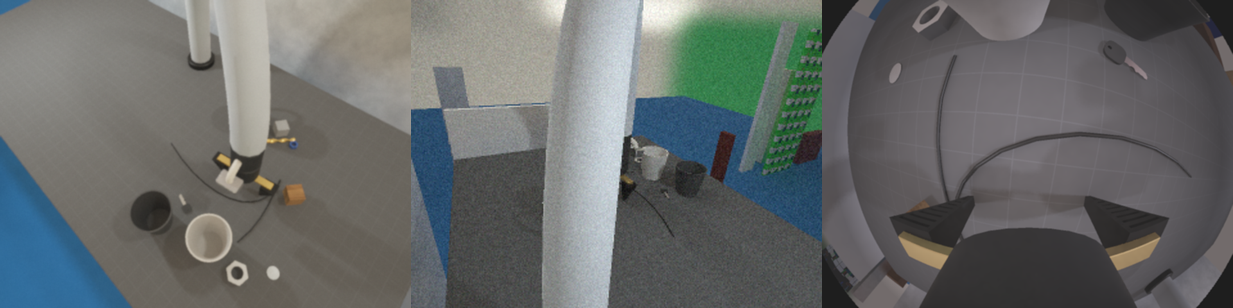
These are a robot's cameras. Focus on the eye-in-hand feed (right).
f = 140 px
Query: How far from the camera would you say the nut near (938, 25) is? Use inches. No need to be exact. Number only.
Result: 3
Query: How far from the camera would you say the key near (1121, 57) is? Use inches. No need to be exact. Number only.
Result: 3
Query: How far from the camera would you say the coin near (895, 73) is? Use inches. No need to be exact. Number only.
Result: 4
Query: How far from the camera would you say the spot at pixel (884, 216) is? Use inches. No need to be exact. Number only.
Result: 5
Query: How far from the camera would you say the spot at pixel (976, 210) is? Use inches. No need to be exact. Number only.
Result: 4
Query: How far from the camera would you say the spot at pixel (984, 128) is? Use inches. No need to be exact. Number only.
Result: 4
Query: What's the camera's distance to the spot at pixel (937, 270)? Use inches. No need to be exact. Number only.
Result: 6
